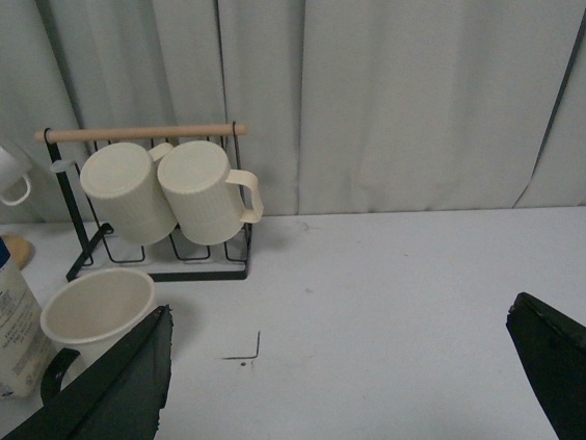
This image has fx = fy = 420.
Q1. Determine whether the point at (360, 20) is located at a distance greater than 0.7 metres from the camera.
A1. No

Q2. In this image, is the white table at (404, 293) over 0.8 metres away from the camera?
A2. No

